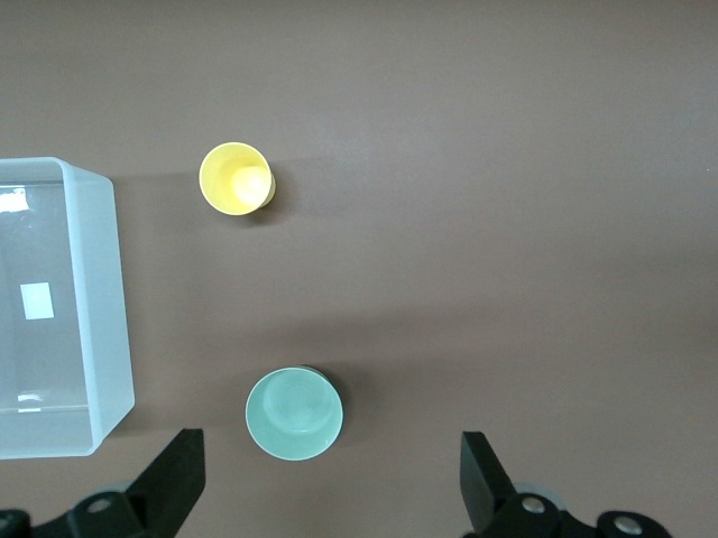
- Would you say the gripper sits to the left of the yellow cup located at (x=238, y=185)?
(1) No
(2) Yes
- (1) No
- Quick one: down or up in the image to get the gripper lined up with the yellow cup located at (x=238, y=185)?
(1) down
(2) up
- (2) up
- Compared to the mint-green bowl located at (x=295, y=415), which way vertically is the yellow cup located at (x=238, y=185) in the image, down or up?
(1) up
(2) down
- (1) up
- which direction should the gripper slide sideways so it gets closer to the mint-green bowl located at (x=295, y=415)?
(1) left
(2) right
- (1) left
